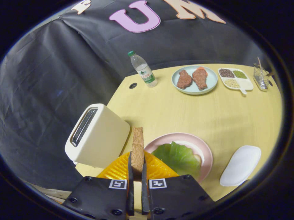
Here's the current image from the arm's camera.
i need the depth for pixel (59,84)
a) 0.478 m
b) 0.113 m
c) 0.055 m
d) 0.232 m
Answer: a) 0.478 m
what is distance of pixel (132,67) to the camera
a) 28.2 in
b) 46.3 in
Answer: a) 28.2 in
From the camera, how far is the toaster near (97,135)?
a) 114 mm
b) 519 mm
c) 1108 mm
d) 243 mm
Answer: d) 243 mm
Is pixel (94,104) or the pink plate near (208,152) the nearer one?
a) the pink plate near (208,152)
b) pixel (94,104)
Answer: a) the pink plate near (208,152)
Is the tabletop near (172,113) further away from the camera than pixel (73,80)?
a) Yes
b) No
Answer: b) No
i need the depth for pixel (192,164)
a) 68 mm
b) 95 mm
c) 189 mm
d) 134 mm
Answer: c) 189 mm
